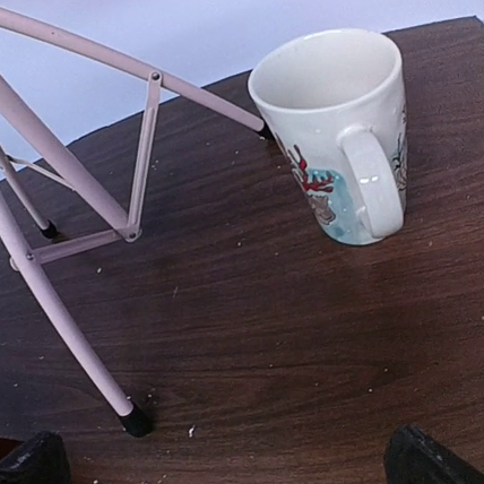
Operator: Seen from the wrist camera, if the arm fetches the white mug and brings it back to the gripper's starting point, is the trip back a move to the left?
Robot: yes
Operator: If an object sitting exactly at the photo's centre swapped places with the white mug, which way would the white mug move, right or left?
Robot: left
